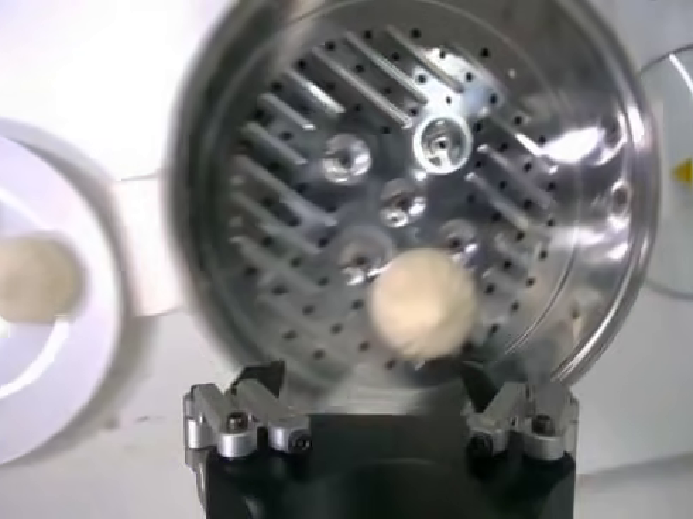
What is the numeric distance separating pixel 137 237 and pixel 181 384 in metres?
0.244

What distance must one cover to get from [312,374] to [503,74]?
0.265m

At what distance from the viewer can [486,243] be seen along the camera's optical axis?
0.358 meters

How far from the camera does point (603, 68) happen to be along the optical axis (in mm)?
295

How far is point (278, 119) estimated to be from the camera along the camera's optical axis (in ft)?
1.074

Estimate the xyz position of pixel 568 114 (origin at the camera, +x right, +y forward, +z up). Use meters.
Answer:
(0.166, 0.347, 0.108)

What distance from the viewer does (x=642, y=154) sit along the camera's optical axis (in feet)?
0.972

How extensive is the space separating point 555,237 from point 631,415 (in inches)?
14.08

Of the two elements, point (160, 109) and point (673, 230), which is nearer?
point (160, 109)

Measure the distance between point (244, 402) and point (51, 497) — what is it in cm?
43.3

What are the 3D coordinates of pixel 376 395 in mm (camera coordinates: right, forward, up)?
(22, 354, -103)

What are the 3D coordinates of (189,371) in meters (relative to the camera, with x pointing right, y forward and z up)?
(-0.158, 0.470, -0.113)

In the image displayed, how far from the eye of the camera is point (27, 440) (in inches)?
17.01

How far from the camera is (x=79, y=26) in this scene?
44.3cm

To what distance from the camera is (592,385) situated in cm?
56.5

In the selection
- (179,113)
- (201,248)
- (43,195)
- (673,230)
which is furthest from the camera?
(673,230)

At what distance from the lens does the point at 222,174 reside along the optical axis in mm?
323

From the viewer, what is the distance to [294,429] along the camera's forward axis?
14.4 cm

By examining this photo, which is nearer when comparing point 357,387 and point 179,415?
point 357,387

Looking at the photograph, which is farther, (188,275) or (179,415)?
(179,415)

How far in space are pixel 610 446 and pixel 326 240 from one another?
1.593 ft

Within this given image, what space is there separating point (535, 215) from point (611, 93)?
0.098m

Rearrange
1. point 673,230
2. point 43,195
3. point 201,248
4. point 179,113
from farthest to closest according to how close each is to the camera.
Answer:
point 673,230 > point 43,195 > point 201,248 > point 179,113
